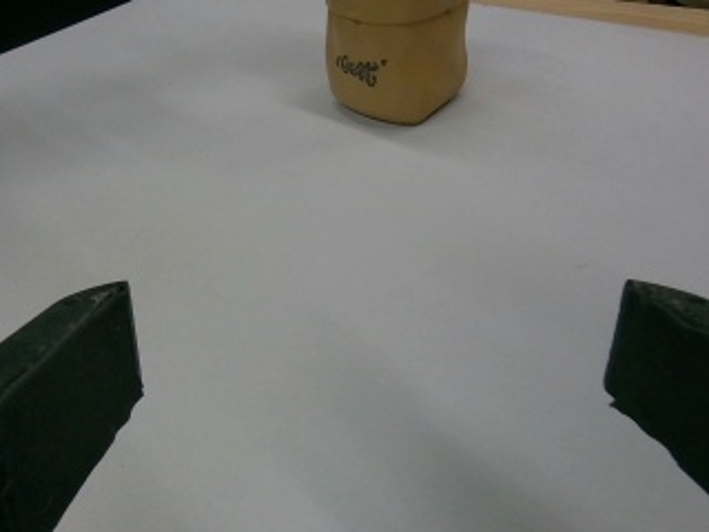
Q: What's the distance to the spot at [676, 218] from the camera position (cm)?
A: 20.6
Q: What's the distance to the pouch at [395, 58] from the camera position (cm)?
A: 25.6
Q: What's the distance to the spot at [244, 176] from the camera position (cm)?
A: 26.8
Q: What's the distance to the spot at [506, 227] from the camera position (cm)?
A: 21.4
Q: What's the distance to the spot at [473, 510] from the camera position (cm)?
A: 13.6
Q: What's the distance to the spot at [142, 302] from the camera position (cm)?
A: 20.9
